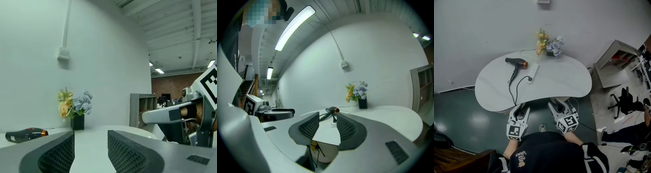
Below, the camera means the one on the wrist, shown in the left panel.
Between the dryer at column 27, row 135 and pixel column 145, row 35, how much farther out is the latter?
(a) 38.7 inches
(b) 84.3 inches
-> (b)
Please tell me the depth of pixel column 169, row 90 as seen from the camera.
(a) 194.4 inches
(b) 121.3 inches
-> (a)
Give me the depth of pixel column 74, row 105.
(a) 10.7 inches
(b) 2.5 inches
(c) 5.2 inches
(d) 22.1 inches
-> (d)
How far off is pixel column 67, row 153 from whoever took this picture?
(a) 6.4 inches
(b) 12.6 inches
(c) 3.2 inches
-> (c)
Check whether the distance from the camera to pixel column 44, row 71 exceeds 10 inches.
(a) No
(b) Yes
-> (b)
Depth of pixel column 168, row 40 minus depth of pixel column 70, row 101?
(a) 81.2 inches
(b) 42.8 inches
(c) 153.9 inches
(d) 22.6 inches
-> (a)
